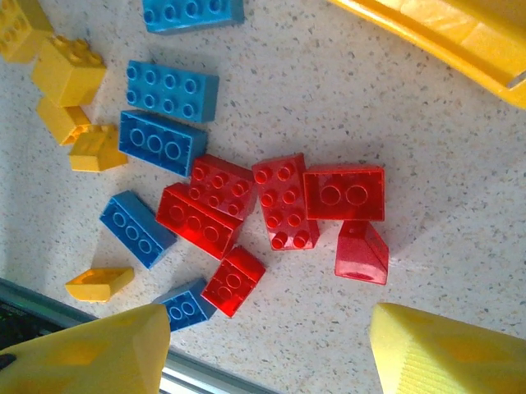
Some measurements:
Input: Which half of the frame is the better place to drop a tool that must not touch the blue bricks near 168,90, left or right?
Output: right
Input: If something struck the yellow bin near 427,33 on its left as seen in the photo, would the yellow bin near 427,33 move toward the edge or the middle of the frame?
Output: the edge
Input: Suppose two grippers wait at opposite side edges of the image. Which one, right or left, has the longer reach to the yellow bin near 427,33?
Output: left
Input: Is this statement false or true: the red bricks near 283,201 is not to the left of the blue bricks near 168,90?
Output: true
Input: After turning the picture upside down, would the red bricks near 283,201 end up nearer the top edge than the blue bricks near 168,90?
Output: yes
